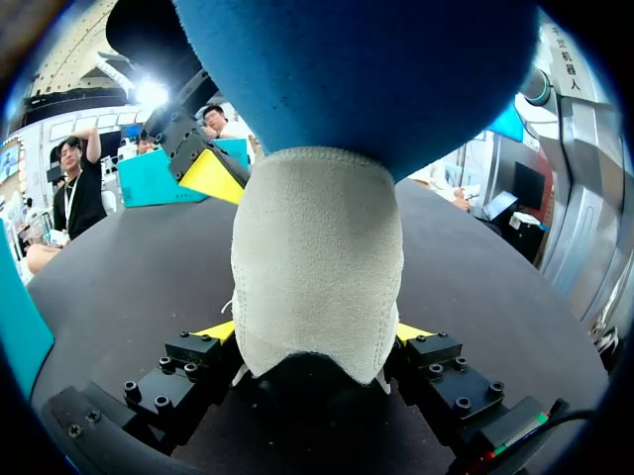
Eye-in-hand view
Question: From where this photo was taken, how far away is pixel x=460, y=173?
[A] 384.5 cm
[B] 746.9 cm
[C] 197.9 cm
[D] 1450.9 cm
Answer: [C] 197.9 cm

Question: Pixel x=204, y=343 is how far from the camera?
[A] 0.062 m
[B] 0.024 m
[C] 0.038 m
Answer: [A] 0.062 m

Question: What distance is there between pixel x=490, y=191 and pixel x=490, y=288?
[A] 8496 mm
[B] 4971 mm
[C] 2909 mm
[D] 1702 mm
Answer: [D] 1702 mm

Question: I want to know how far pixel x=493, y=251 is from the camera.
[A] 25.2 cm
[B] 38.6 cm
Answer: [A] 25.2 cm

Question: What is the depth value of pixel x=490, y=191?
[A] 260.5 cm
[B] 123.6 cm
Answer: [B] 123.6 cm

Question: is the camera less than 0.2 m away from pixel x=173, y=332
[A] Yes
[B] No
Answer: [A] Yes

